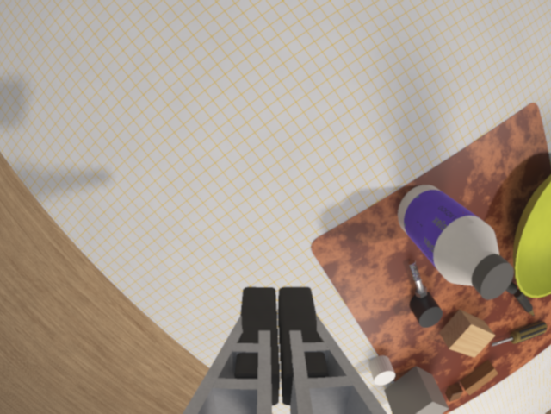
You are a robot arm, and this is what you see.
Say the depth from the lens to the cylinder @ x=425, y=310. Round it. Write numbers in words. Twelve inches
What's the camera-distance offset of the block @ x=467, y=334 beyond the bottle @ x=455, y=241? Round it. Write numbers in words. Five inches
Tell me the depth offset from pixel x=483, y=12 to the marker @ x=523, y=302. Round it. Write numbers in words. Five inches
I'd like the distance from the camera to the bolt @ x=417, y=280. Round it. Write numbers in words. Thirteen inches
